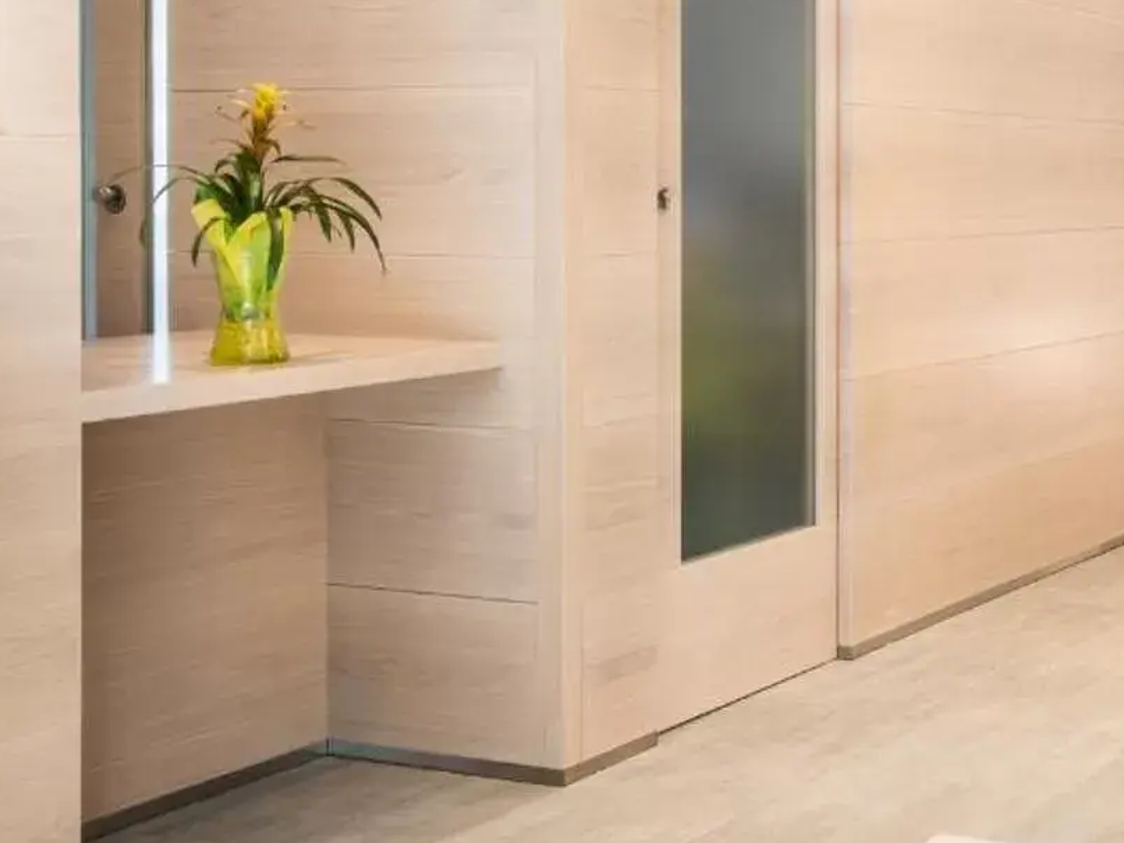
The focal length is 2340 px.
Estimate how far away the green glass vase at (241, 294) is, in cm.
385.9
